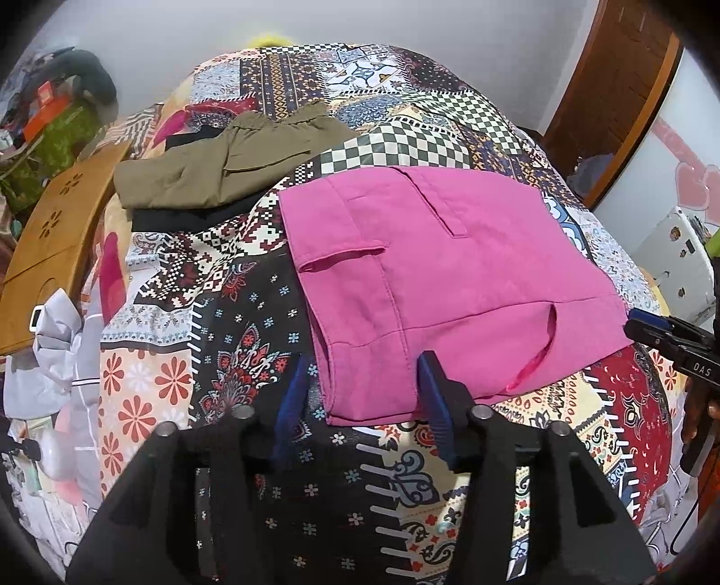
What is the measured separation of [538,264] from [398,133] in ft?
0.732

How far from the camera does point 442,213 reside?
7.06 inches

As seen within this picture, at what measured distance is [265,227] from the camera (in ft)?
0.754

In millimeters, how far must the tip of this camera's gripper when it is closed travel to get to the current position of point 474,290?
70

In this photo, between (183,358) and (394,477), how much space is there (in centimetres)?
19.4

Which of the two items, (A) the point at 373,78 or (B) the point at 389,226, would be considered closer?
(B) the point at 389,226

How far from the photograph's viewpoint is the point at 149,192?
10.39 inches

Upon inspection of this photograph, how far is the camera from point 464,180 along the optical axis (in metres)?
0.218

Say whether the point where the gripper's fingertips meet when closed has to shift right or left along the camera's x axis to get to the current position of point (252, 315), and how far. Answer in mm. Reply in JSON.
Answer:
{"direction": "left", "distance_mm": 73}

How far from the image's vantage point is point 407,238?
162mm

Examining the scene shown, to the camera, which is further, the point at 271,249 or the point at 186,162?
the point at 186,162

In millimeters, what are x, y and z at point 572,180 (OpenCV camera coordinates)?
(1400, -728, 1342)

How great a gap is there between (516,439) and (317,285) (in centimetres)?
12.0

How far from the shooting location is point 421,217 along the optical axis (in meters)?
0.176

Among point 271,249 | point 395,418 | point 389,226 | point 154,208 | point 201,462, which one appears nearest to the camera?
point 201,462

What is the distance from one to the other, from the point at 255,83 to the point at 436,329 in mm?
638

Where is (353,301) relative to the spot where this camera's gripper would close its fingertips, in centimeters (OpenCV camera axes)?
(-0.4, -2.9, 0.9)

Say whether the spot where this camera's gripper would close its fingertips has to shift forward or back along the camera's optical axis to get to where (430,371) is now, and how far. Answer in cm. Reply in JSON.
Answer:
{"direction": "back", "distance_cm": 3.1}

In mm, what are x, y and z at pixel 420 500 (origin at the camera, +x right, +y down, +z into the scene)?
(25, 88, 89)

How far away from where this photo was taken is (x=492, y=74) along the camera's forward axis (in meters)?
1.301

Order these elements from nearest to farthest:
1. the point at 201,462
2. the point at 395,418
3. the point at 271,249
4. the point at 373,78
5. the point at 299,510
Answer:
1. the point at 201,462
2. the point at 299,510
3. the point at 395,418
4. the point at 271,249
5. the point at 373,78

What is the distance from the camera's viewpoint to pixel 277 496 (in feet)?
0.307

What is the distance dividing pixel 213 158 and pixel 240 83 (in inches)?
12.19

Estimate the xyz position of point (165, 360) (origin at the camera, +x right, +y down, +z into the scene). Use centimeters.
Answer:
(-17.3, 6.3, 19.4)

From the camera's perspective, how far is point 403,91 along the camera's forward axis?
0.487m

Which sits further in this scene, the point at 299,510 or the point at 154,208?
the point at 154,208

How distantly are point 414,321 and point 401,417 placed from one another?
4.5 centimetres
